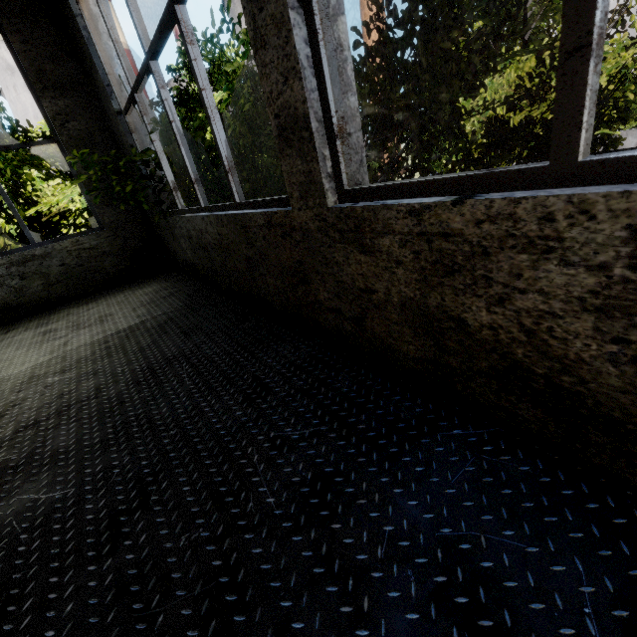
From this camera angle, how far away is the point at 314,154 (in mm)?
1495

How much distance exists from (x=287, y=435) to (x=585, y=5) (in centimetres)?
168

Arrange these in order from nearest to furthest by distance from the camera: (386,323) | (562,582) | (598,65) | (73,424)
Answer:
(598,65) < (562,582) < (386,323) < (73,424)

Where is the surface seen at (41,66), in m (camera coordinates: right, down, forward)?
(-3.79, -3.45, 4.35)

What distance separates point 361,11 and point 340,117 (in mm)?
71008

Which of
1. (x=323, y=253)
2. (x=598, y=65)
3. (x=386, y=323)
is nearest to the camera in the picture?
(x=598, y=65)

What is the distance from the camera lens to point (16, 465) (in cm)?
179

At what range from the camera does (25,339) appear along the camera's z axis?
3883 mm

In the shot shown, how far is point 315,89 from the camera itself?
4.57 ft

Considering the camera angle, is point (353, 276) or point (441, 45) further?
point (441, 45)

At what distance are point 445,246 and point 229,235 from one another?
2.13 m

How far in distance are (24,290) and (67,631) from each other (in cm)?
543

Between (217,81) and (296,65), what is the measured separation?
615 inches

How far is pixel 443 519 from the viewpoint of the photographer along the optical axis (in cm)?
105

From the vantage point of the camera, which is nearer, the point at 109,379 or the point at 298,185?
the point at 298,185

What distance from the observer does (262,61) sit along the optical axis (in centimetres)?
150

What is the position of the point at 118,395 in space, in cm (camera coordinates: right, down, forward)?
(-139, 54, 222)

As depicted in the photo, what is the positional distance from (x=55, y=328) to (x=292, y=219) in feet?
12.7

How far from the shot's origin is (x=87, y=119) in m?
4.75

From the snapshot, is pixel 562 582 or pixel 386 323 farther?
pixel 386 323

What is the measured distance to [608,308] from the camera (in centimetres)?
84

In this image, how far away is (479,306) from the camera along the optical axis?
3.76ft

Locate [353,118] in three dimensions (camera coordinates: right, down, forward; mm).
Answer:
(171, -969, 1546)
